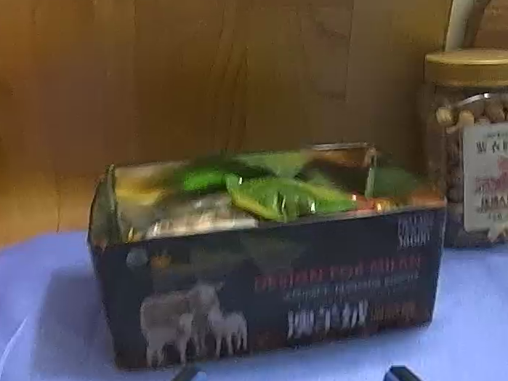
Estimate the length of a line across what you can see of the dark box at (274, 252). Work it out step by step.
True size ≈ 19.1 cm
Opposite edges: (96, 270), (442, 236)
Size in the image = sqrt((442 - 96)^2 + (270 - 236)^2) = 348 px
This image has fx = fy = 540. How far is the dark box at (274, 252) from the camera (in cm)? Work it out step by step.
Depth = focal length * true size / size in the image = 540 * 19.1 / 348 = 29.6 cm
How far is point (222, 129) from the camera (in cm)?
44.1
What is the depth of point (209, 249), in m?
0.271
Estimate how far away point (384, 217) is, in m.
0.289
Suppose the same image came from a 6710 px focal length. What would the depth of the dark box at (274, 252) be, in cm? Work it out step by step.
Depth = focal length * true size / size in the image = 6710 * 19.1 / 348 = 368.3 cm
